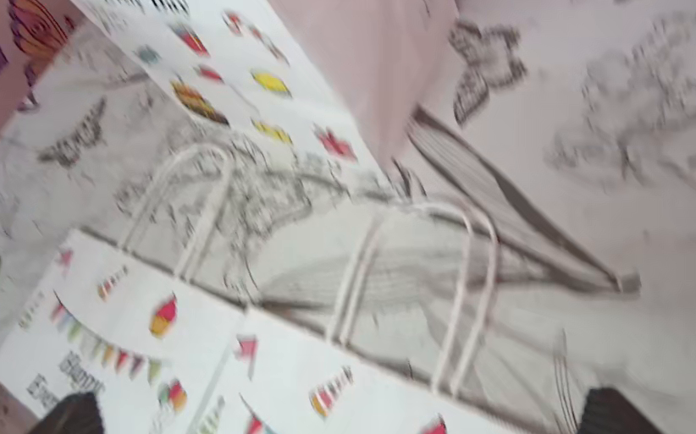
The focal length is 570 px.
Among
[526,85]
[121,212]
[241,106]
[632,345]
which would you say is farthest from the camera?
[121,212]

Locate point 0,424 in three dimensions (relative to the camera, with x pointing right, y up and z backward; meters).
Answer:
(-0.257, -0.138, -0.450)

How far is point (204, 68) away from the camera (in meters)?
0.383

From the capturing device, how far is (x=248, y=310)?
15.65 inches

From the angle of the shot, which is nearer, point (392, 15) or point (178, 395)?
point (392, 15)

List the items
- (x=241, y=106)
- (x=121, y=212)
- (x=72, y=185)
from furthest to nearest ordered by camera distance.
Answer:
(x=72, y=185) > (x=121, y=212) > (x=241, y=106)

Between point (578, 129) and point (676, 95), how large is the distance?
0.058m

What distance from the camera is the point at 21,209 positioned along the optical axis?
1.834ft

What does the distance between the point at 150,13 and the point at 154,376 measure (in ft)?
0.739

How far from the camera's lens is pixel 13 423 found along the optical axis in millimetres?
445

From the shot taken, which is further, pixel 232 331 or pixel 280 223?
pixel 280 223

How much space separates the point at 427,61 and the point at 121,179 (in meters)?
0.296

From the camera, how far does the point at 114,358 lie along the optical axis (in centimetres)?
42.8

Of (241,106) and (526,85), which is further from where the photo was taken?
(241,106)

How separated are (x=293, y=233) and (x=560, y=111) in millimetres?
198

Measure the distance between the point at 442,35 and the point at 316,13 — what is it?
16.2 cm

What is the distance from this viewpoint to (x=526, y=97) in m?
0.384

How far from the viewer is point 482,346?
0.334m

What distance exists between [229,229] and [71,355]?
0.144m

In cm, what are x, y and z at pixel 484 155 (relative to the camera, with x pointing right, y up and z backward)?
(9.0, 4.0, -37.9)

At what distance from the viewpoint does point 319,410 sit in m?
0.355

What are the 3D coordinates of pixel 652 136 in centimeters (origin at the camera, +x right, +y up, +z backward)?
(18.0, 4.6, -34.0)

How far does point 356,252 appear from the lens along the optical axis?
1.275 ft
